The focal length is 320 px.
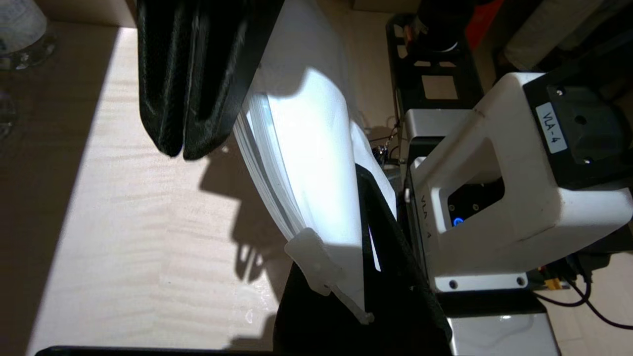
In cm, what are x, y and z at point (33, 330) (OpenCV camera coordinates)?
(-19.7, 10.2, 22.2)

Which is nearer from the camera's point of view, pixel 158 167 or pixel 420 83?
pixel 158 167

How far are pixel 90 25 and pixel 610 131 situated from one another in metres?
0.47

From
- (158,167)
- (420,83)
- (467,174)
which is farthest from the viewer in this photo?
(420,83)

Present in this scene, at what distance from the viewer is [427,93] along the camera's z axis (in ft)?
1.78

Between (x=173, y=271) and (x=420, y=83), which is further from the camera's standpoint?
(x=420, y=83)

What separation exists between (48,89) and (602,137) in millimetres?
455

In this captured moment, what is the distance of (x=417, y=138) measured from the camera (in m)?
0.50

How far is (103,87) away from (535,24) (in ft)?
4.67

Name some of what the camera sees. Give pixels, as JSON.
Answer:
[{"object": "bag", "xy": [306, 148]}, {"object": "white zip slider", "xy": [317, 262]}]

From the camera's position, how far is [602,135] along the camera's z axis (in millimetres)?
223

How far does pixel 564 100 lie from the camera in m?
0.24

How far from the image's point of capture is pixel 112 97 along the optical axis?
0.980 ft

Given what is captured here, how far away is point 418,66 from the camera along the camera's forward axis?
0.57m

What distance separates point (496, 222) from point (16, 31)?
446mm

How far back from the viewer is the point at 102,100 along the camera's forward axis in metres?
0.30

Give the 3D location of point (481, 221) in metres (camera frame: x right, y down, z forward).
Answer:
(0.162, 0.038, 0.317)

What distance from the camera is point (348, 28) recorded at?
56.16 inches
